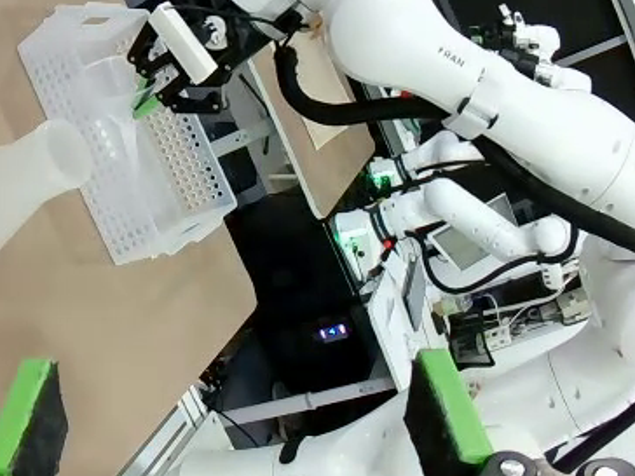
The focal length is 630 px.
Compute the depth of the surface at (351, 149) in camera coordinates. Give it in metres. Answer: 2.333 m
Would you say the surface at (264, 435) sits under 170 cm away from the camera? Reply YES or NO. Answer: NO
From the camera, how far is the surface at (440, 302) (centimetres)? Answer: 285.3 cm
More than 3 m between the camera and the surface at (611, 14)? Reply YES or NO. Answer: YES
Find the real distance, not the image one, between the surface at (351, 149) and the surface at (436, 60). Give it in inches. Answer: 73.0 in
